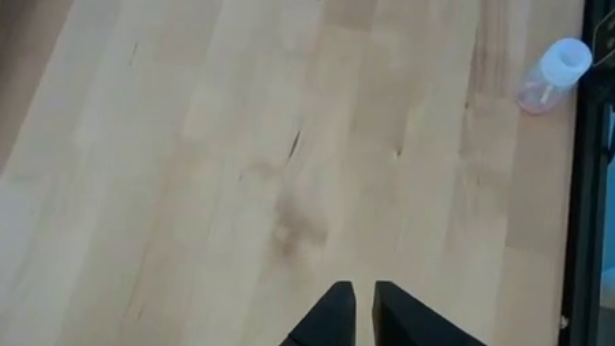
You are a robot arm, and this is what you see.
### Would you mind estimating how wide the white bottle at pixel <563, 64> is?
3.3 cm

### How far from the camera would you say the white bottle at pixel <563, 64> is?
33.1 cm

